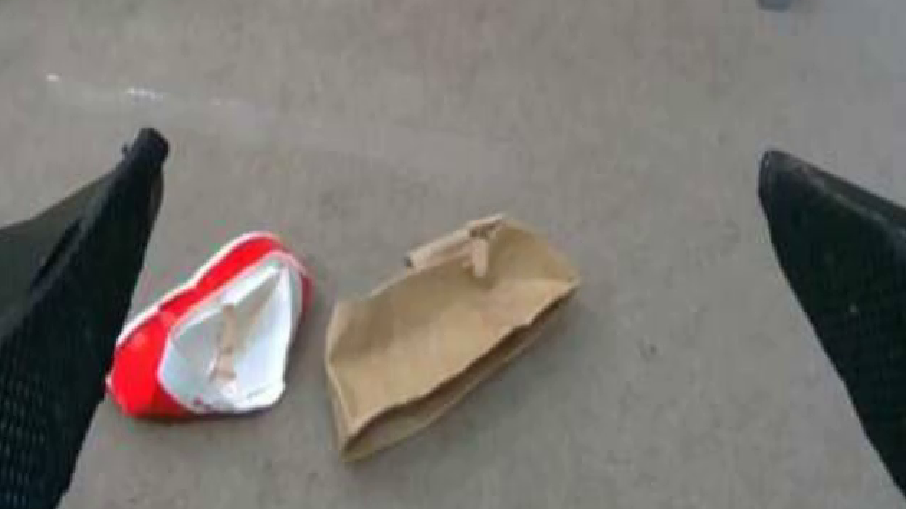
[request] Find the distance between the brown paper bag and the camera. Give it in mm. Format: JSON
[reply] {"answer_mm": 504}
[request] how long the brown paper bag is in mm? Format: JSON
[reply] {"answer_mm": 191}
